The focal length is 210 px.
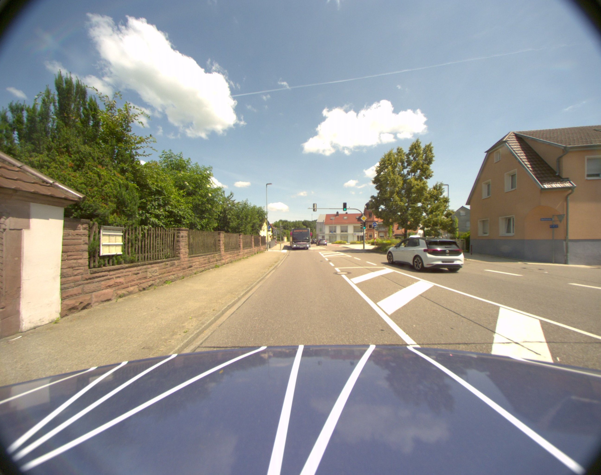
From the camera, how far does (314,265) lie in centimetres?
1309

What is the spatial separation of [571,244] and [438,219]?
23.7 feet

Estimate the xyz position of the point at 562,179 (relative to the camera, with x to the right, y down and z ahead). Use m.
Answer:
(15.89, -3.65, 12.87)

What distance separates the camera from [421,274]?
976cm

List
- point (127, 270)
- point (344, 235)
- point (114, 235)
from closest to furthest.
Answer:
point (114, 235) → point (127, 270) → point (344, 235)

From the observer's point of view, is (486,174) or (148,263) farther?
(486,174)

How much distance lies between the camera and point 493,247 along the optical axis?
1723 centimetres

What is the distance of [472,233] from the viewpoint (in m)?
20.1

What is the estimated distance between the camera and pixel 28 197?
133 inches

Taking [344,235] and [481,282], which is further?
[344,235]

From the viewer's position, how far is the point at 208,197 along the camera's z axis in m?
9.67

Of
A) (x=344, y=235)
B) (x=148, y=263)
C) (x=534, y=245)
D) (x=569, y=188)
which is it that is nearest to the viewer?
(x=148, y=263)

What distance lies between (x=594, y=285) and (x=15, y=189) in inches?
622

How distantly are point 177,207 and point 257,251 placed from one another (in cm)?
1244

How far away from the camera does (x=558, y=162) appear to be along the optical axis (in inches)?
513

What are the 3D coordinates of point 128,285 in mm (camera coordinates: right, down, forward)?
(-4408, 1173, 5384)

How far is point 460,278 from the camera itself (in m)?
8.65

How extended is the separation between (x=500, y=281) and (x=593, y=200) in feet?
37.9

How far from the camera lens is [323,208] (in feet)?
86.9

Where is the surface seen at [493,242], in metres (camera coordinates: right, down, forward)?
(15.76, 0.26, 17.30)

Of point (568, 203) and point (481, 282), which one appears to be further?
point (568, 203)

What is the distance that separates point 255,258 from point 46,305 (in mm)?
13332

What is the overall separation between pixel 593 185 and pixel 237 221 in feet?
77.9
